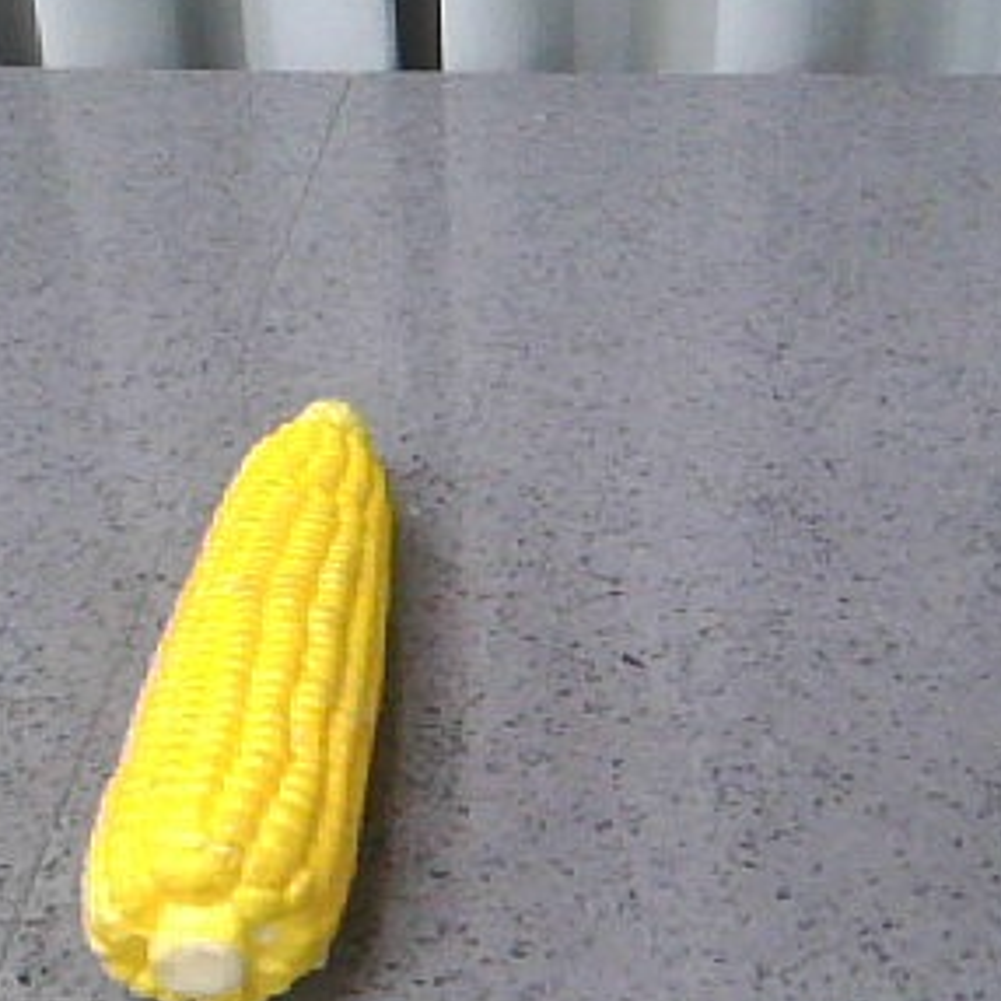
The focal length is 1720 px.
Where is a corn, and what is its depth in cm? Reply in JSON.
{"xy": [225, 838], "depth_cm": 30.5}
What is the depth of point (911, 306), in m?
0.540
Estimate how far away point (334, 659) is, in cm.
34.7
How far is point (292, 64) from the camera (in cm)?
73.8
